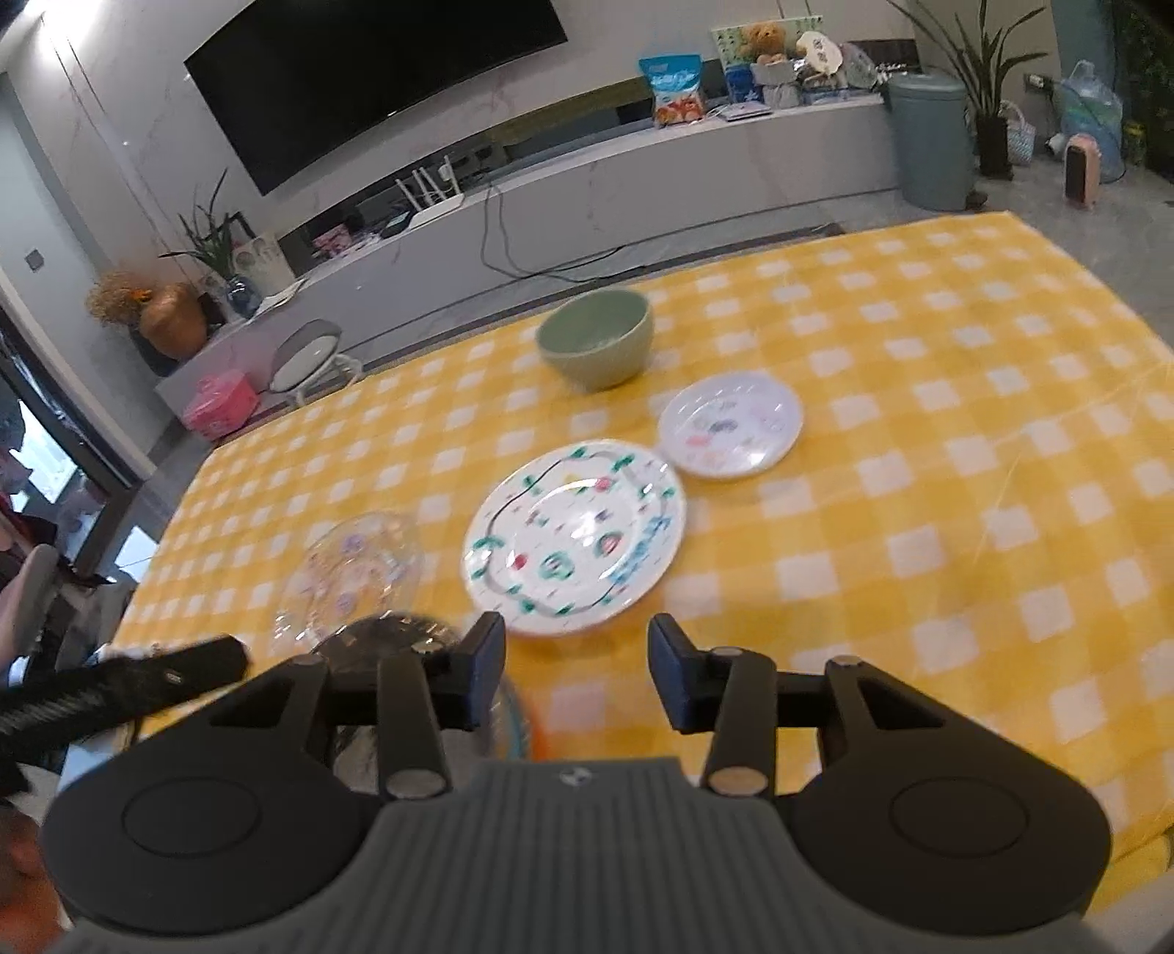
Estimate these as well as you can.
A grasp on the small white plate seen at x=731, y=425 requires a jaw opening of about 9.9 centimeters.
